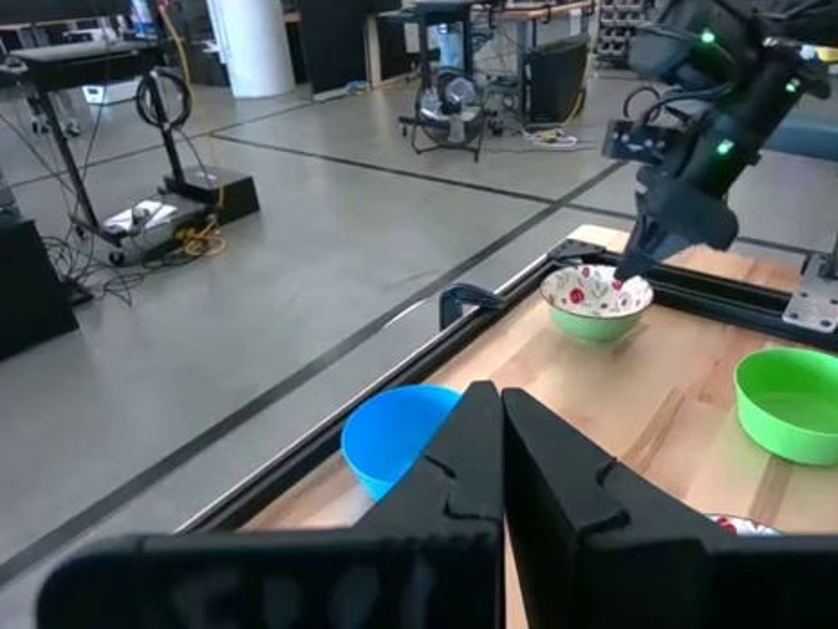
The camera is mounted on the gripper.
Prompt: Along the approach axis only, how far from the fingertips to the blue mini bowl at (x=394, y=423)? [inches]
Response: 14.2 inches

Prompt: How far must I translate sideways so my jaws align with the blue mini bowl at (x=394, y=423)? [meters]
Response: 0.064 meters to the left

